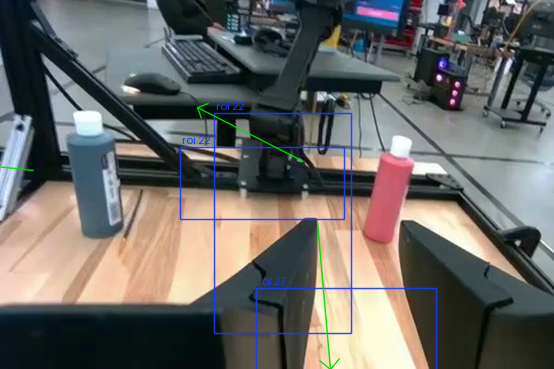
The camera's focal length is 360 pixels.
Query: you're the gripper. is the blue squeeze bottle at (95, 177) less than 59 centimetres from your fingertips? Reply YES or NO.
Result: YES
